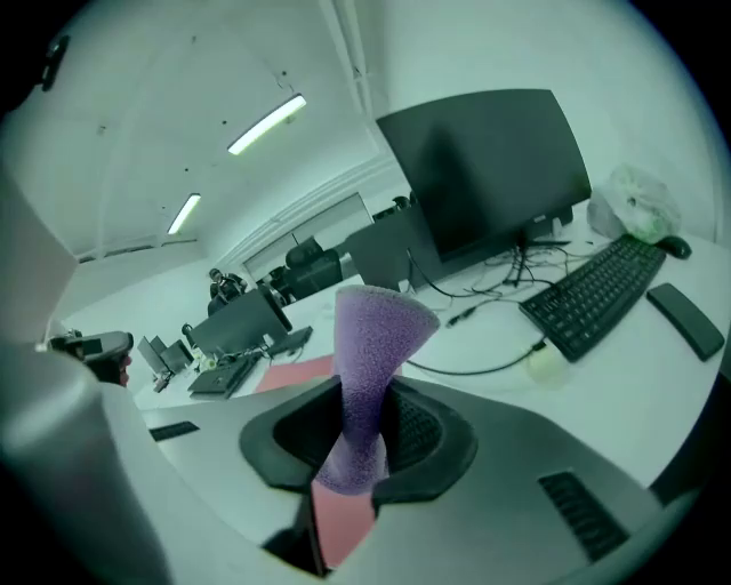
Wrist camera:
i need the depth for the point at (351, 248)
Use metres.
The camera is 0.505 m from the point at (351, 248).

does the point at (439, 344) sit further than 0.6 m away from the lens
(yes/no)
no

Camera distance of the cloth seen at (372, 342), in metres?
Roughly 0.089 m.

